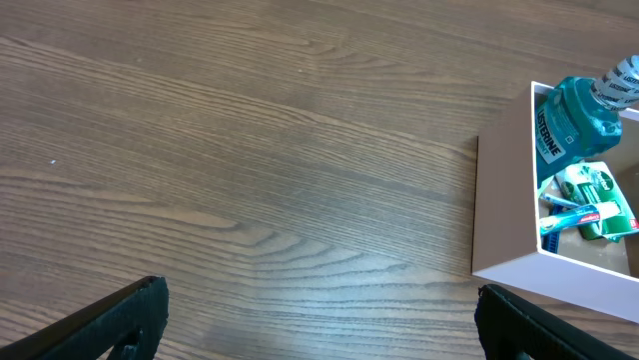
Tell me which way, left or right, the TCP should go for the bottle near (577, 123). Reply in plain English.
=> Right, I think.
Advance the TCP 10 centimetres along its approach direction: would it remain short of the bottle near (577, 123)? (Y/N)
=> Y
